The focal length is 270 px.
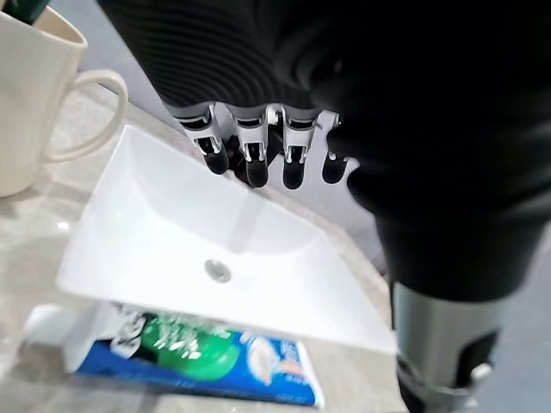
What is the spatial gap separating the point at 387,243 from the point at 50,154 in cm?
26.7

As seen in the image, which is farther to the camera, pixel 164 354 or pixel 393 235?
pixel 164 354

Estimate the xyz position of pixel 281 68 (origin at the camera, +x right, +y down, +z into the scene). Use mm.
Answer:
(0, -39, 68)

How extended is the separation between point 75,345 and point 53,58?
181mm

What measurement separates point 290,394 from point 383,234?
20.4 cm

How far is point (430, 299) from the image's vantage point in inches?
2.96

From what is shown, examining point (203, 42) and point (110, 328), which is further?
point (110, 328)

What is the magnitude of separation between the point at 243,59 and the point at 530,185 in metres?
0.074

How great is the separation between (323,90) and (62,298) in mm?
204

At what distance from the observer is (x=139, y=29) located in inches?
2.66

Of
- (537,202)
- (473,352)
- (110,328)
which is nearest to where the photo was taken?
(537,202)

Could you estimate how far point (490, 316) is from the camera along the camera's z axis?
71 mm

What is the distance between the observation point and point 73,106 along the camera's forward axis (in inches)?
13.75

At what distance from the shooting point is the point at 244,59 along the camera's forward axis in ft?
0.242

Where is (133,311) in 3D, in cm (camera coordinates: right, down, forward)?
(-10.0, 6.0, 18.4)

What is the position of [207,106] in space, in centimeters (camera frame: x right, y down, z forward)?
(-3.0, -4.7, 10.9)

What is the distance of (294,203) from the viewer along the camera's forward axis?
738 millimetres

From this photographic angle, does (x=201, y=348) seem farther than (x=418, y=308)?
Yes

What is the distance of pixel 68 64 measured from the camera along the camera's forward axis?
182 mm

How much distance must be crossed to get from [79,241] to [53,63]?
0.119 m

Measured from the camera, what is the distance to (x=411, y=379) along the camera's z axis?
0.098m

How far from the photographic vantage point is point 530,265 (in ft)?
0.221

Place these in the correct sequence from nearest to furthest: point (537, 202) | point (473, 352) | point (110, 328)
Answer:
point (537, 202), point (473, 352), point (110, 328)
